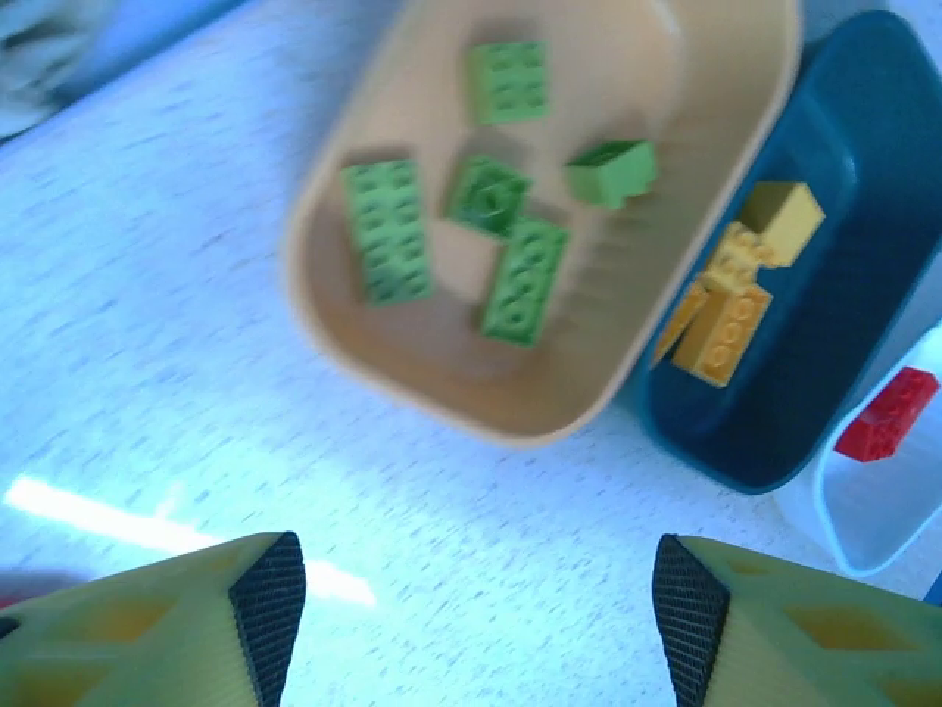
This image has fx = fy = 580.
Prompt: In a selfie-style mirrored version of this photo, is the teal tub seen at (869, 295) on the left side?
Response: yes

Prompt: Suppose the picture is shown in a mirror. Does the teal tub seen at (869, 295) then appear on the right?
Response: no

